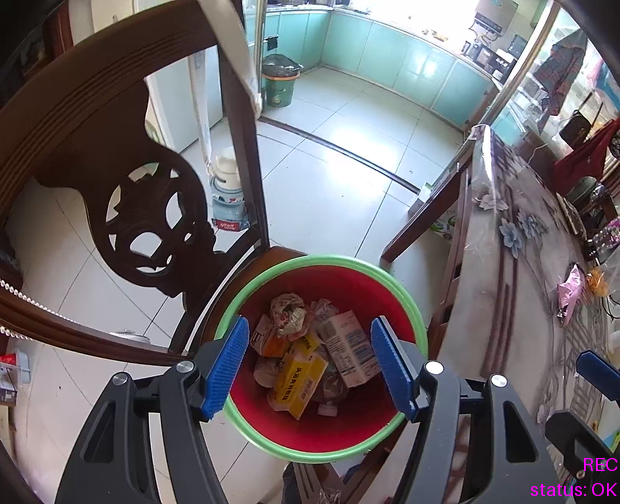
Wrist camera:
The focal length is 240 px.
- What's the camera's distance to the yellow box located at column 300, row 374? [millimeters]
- 325 mm
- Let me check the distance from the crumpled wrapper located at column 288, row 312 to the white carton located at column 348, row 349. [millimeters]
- 110 mm
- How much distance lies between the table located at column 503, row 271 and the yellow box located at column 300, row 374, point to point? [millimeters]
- 317 mm
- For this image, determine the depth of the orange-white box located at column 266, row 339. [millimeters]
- 334 mm
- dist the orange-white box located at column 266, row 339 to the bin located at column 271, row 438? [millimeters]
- 156 mm
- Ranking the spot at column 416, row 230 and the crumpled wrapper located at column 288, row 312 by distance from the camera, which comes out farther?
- the spot at column 416, row 230
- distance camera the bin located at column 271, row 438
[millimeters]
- 196 mm
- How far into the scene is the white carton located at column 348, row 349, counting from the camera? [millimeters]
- 326 mm
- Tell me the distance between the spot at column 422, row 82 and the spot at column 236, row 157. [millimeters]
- 2356 mm
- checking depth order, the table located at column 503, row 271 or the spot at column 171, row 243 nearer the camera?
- the table located at column 503, row 271
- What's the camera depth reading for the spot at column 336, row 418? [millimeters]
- 311 mm
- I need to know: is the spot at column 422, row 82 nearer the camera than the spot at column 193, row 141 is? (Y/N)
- N
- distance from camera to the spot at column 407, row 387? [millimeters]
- 70 mm
